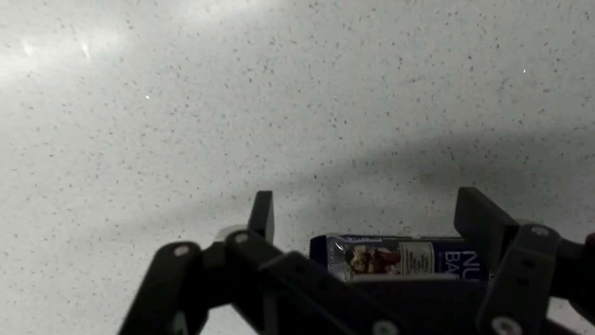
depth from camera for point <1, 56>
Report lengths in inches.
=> Somewhere near 9.7in.
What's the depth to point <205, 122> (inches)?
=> Roughly 9.8in from the viewpoint.
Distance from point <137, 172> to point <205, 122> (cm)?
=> They're about 6.8cm apart.
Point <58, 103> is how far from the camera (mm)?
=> Estimated at 253mm.
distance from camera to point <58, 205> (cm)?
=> 27.3cm, roughly.
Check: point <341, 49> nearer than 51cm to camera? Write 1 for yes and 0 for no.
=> 1
